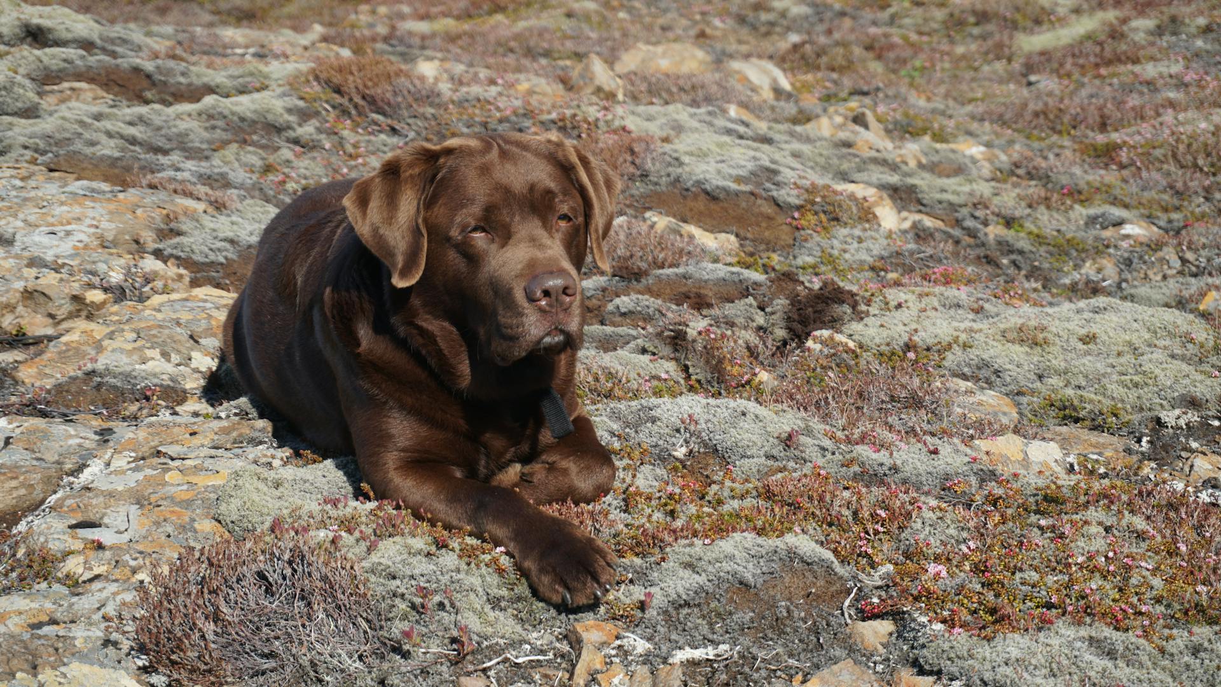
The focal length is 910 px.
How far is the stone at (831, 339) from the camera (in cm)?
653.9
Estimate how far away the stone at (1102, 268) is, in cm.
863.3
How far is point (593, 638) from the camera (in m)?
3.44
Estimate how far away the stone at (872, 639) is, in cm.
346.1
